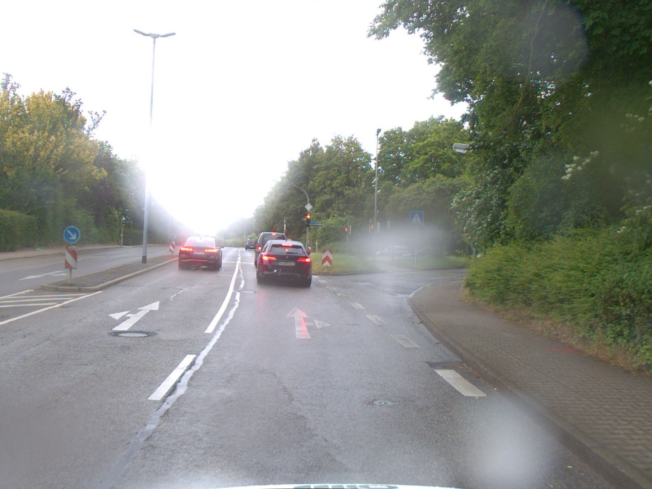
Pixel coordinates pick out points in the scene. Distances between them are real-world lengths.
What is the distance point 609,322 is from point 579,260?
155 cm

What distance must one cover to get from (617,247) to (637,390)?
4.34 m

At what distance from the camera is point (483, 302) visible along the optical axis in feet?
57.2

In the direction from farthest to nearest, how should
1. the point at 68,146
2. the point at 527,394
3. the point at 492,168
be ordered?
1. the point at 68,146
2. the point at 492,168
3. the point at 527,394

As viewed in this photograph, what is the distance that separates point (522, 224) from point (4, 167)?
138 feet

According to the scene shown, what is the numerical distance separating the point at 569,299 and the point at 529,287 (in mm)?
2661

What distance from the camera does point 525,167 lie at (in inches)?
731

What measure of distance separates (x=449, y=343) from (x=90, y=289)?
414 inches

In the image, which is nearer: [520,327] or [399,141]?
[520,327]

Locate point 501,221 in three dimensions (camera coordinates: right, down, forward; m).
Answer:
(4.94, -0.61, 18.69)

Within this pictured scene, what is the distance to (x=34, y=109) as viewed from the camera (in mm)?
46048

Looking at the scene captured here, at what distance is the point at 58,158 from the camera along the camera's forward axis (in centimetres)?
4579

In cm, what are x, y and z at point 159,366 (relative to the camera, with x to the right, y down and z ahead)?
(-204, 142, 801)

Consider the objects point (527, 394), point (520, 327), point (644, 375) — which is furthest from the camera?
point (520, 327)

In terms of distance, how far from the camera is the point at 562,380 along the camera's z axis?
23.4 feet

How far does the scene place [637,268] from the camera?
8717 mm

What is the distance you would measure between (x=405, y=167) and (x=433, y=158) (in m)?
3.88

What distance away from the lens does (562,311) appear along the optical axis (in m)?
11.4

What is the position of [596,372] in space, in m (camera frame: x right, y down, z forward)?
(3.13, 1.41, 7.70)

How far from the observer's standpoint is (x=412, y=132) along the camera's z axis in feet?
240

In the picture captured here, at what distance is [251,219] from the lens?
2212cm

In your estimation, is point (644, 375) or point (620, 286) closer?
point (644, 375)

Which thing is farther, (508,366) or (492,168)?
(492,168)
